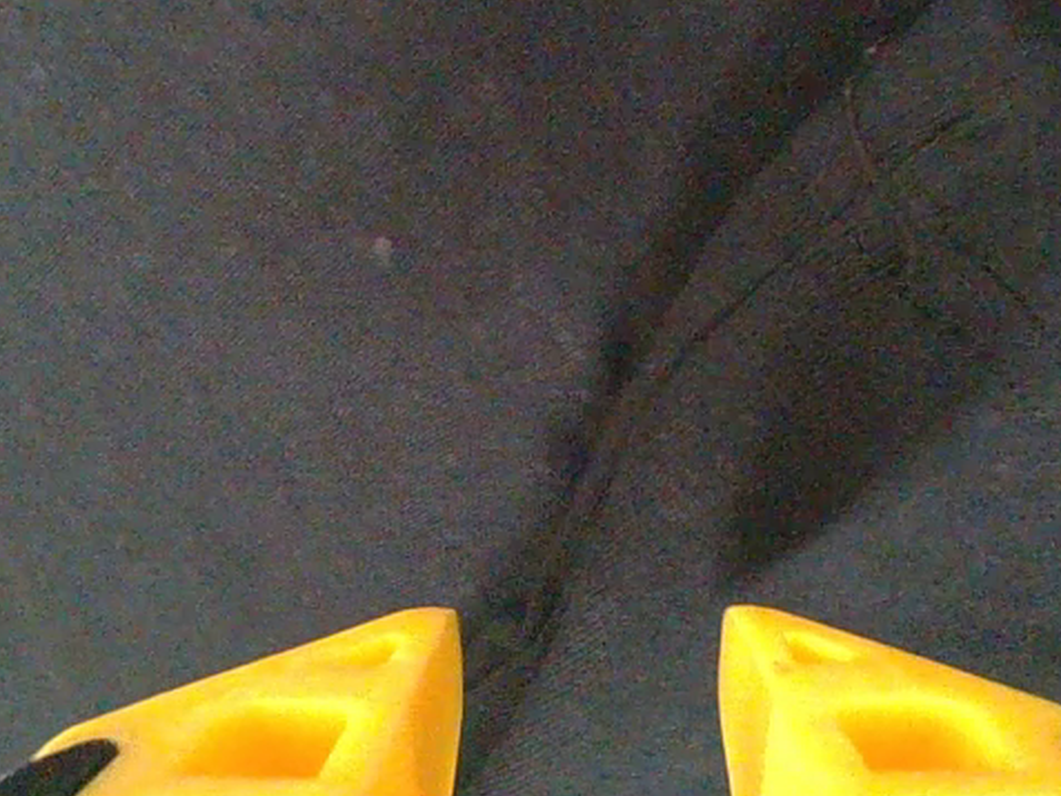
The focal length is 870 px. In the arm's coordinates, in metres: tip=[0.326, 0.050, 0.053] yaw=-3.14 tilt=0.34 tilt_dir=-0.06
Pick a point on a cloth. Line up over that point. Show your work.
Cloth: pixel (712, 305)
Going straight down, the gripper lands at: (677, 461)
Error right in the image ≈ 0.003 m
Error up in the image ≈ 0.025 m
Image right, in the arm's axes = (cos(yaw), sin(yaw)) = (cos(-3.14), sin(-3.14)) = (-1.000, -0.002)
Image up, in the arm's axes = (-sin(yaw), cos(yaw)) = (0.002, -1.000)
Move = error right * image right + error up * image up = 0.003 * (-1.000, -0.002) + 0.025 * (0.002, -1.000) = (-0.003, -0.025) m
Target = tip + move = (0.326, 0.050) + (-0.003, -0.025) = (0.323, 0.025) m
Length of the move = sqrt((-0.003)^2 + (-0.025)^2) = 0.025 m
Lined up to begin with (within 0.02 m)? 0.025 >= 0.02, so no
